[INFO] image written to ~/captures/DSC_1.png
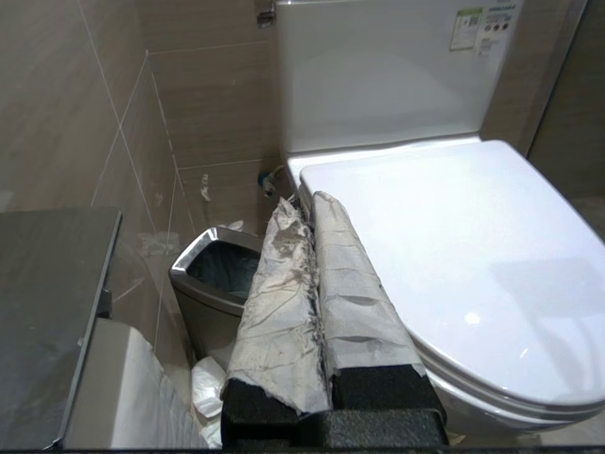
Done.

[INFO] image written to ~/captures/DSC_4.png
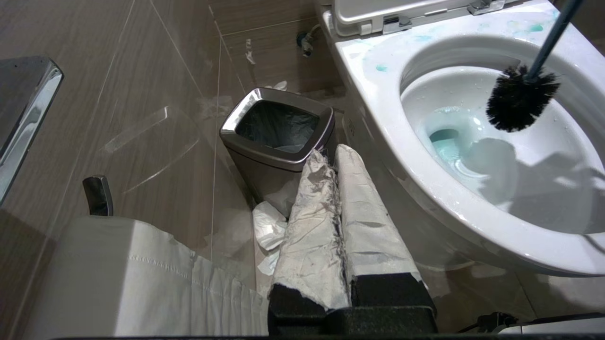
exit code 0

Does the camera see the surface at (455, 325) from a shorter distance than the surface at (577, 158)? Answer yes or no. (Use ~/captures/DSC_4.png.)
No.

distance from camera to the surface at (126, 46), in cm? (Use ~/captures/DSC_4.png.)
Around 37.3 cm.

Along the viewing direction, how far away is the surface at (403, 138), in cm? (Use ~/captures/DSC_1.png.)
Around 84.2 cm.

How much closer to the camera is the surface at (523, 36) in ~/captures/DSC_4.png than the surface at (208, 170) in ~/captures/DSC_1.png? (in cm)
65.2 cm.

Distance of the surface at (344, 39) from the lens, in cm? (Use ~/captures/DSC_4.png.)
Around 58.6 cm.

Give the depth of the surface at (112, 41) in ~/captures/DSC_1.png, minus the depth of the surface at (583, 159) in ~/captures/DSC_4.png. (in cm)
17.5 cm.

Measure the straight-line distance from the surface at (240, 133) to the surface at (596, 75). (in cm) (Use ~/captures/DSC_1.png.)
Around 83.1 cm.

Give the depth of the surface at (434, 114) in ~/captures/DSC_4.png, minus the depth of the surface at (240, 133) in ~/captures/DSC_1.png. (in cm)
-51.3 cm.

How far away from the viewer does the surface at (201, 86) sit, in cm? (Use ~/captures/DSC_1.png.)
Around 101.2 cm.

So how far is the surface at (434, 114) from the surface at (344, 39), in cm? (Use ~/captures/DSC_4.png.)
Around 22.1 cm.

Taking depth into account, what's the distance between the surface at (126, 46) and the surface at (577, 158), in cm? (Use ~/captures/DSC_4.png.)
Around 66.6 cm.

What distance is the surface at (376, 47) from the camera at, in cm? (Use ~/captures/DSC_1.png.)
Around 71.3 cm.

